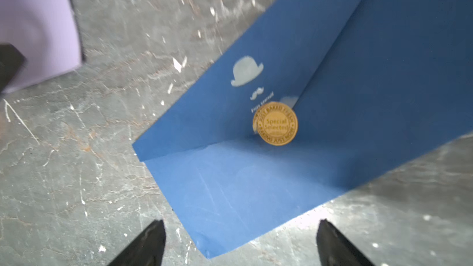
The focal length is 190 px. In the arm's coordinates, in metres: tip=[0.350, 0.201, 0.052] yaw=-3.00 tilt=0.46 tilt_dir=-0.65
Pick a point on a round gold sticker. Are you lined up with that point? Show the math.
Round gold sticker: pixel (275, 123)
Going straight down, the gripper lands at: (263, 192)
Gap right in the image ≈ 0.007 m
Gap up in the image ≈ 0.044 m
Image right, in the arm's axes = (cos(yaw), sin(yaw)) = (cos(-3.00), sin(-3.00)) = (-0.990, -0.141)
Image up, in the arm's axes = (-sin(yaw), cos(yaw)) = (0.141, -0.990)
Move = gap right × image right + gap up × image up = 0.007 × (-0.990, -0.141) + 0.044 × (0.141, -0.990) = (-0.001, -0.045) m
Goal = tip + move = (0.350, 0.201) + (-0.001, -0.045) = (0.349, 0.156) m
Distance to move = √((-0.001)² + (-0.045)²) = 0.045 m
Lined up (within 0.02 m)? 0.045 ≥ 0.02, so no
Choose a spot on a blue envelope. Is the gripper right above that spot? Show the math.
Blue envelope: pixel (366, 96)
Going straight down, the gripper lands at: (263, 192)
Gap right in the image ≈ 0.054 m
Gap up in the image ≈ 0.061 m
Image right, in the arm's axes = (cos(yaw), sin(yaw)) = (cos(-3.00), sin(-3.00)) = (-0.990, -0.141)
Image up, in the arm's axes = (-sin(yaw), cos(yaw)) = (0.141, -0.990)
Move = gap right × image right + gap up × image up = 0.054 × (-0.990, -0.141) + 0.061 × (0.141, -0.990) = (-0.045, -0.068) m
Goal = tip + move = (0.350, 0.201) + (-0.045, -0.068) = (0.305, 0.133) m
Distance to move = √((-0.045)² + (-0.068)²) = 0.082 m
Lined up (within 0.02 m)? 0.082 ≥ 0.02, so no
